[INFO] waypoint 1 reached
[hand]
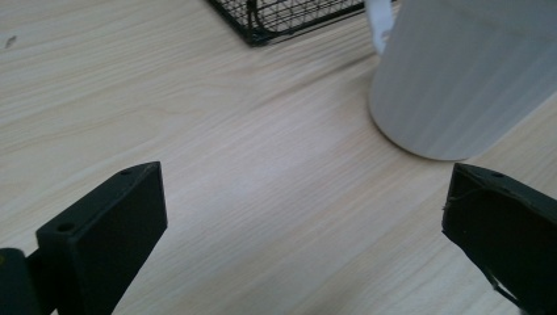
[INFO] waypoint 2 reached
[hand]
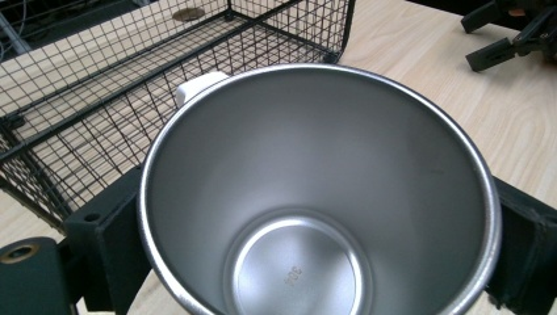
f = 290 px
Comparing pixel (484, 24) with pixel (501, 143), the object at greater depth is pixel (484, 24).
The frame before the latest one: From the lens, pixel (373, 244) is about 16.1 cm away.
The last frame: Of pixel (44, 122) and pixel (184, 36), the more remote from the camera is pixel (184, 36).
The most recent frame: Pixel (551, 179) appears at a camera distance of 25.0 cm.
